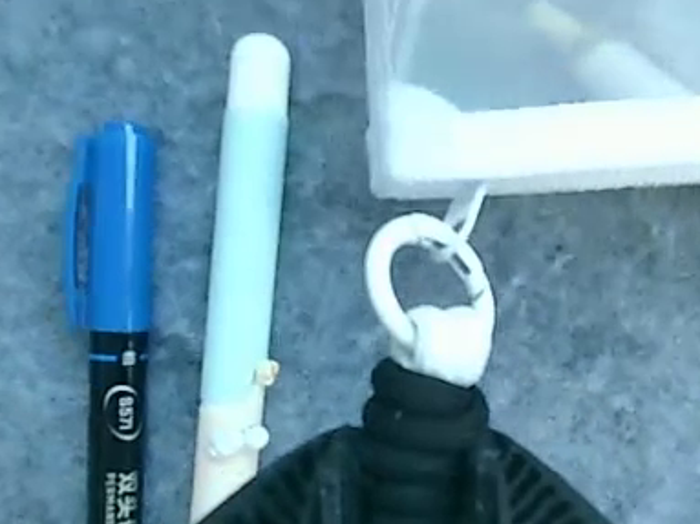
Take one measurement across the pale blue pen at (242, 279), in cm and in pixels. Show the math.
Real size ≈ 1.3 cm
Opposite edges: (208, 276), (274, 282)
Apparent size = √((274 - 208)² + (282 - 276)²) = 66 px
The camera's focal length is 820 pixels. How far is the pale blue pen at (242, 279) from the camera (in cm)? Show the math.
Depth = focal length × real size / apparent size = 820 × 1.3 / 66 = 16.2 cm
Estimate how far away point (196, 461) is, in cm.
16.4
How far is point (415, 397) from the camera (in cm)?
12.1
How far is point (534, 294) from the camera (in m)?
0.163
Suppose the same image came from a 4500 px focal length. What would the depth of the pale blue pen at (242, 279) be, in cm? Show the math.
Depth = focal length × real size / apparent size = 4500 × 1.3 / 66 = 88.6 cm
